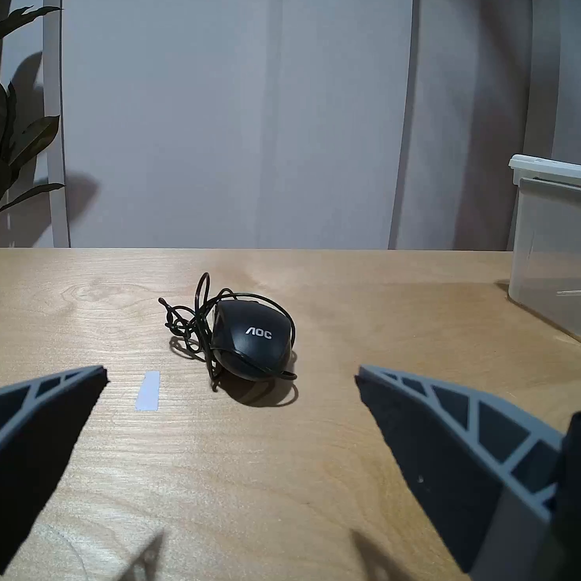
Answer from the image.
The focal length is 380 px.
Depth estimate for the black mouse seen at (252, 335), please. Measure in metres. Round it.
0.24 metres
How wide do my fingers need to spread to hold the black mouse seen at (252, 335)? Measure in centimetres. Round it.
5 centimetres
